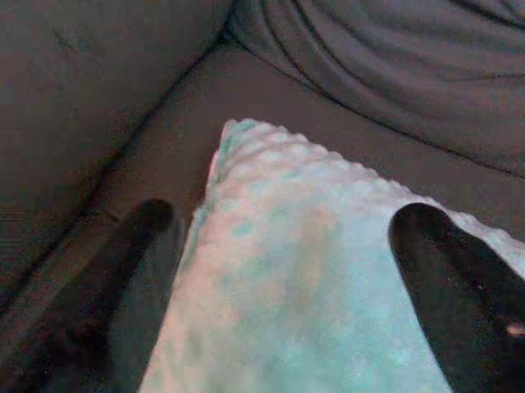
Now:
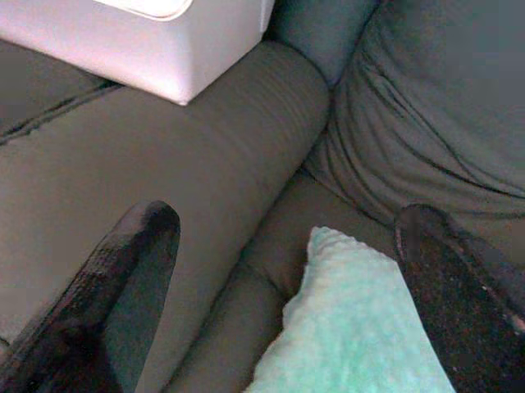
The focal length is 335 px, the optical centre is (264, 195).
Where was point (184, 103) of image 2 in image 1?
out of view
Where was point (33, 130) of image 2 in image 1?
out of view
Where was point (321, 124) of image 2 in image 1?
out of view
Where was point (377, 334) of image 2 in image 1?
[357, 373]
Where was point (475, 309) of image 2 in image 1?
on the gripper
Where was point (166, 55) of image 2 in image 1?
out of view
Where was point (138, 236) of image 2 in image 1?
on the gripper
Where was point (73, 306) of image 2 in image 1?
on the gripper
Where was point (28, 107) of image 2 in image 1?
out of view
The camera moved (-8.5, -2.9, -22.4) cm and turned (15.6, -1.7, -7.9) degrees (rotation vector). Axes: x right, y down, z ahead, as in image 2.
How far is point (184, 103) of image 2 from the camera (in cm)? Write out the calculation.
Match in image 1: out of view, so can't triangulate
Depth ≈ 39.3 cm
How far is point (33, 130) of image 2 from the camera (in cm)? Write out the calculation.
Match in image 1: out of view, so can't triangulate
Depth ≈ 31.5 cm
